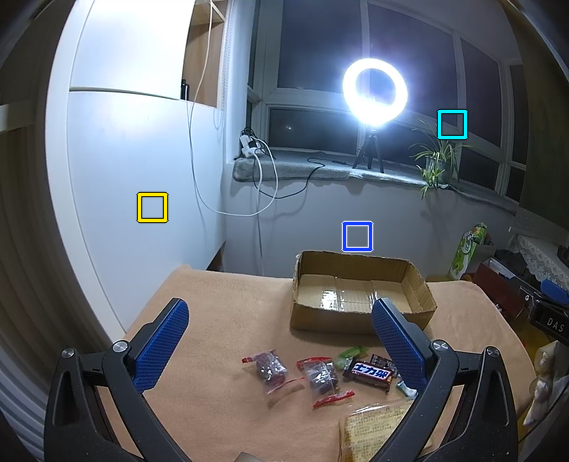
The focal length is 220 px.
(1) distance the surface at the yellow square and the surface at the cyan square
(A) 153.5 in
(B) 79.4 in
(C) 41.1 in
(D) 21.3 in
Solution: B
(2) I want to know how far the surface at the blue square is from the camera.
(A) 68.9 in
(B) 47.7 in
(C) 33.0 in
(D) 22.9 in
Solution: C
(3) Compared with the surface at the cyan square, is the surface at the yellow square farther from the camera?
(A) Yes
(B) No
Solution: B
